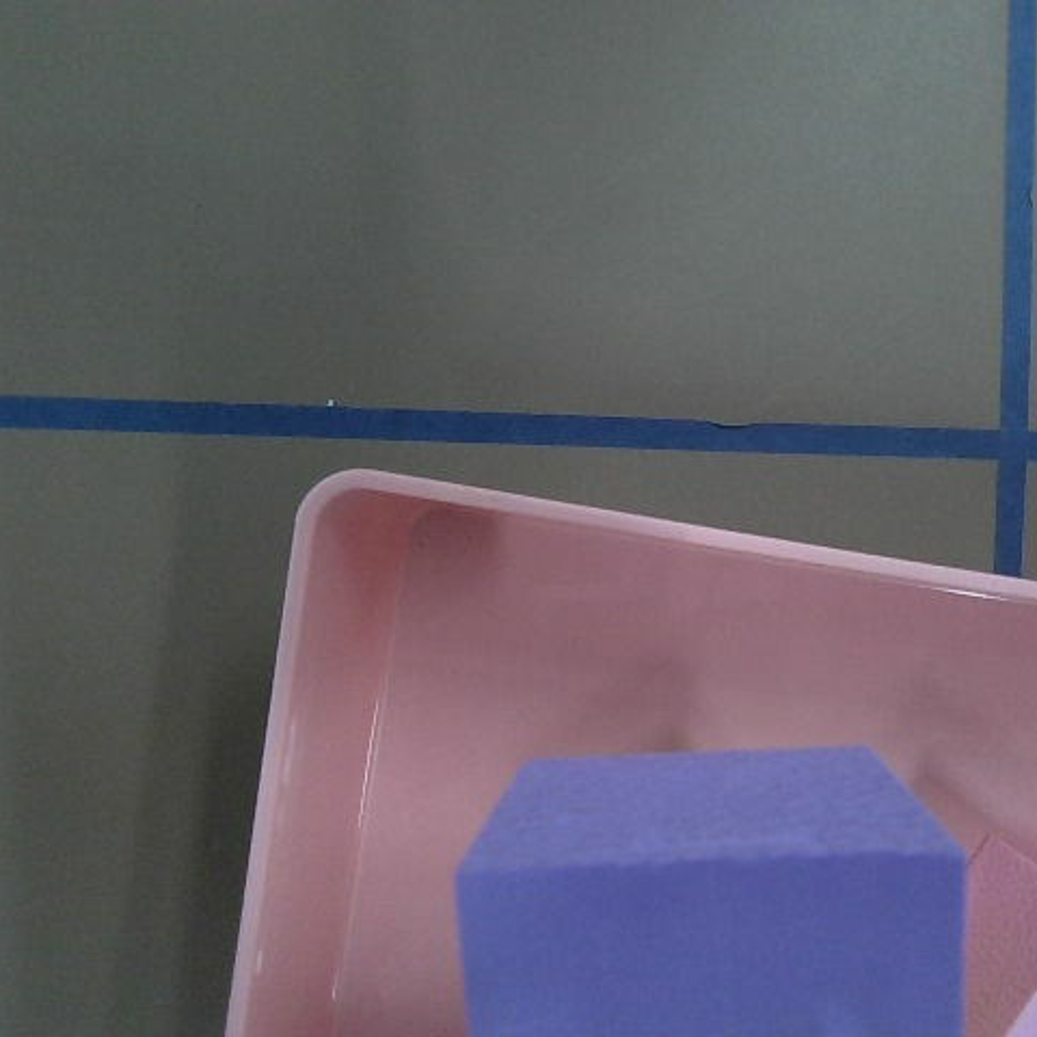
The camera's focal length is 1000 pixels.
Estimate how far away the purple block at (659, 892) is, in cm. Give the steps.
Actual span ≈ 6.2 cm
Edge pixels: (459, 892), (962, 892)
Span in pixels = 962 - 459 = 503 px
Distance from the camera = focal length · actual span / span in pixels = 1000 · 6.2 / 503 = 12.3 cm
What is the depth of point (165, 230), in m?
0.314
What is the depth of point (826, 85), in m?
0.327
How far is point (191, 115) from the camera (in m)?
0.312
